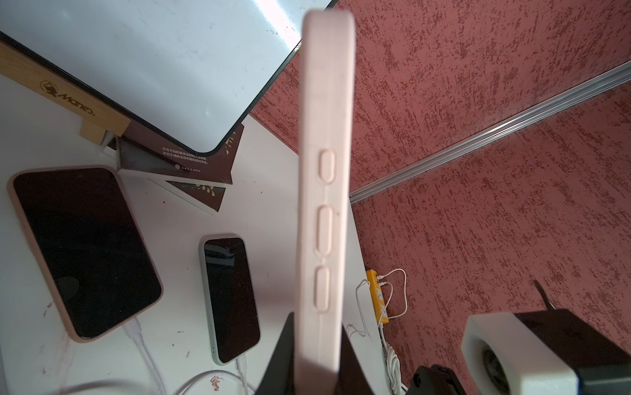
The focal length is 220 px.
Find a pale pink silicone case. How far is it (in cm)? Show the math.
Pixel: (327, 50)
Endpoints: (299, 201), (347, 202)
Span in pixels = sqrt((347 - 299)^2 + (202 - 201)^2) = 48 px
Physical span ≈ 1.1 cm
Distance = focal length * physical span / span in pixels = 220 * 1.1 / 48 = 5.0 cm
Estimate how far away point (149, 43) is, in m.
0.217
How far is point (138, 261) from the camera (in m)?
0.235
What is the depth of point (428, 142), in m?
0.756
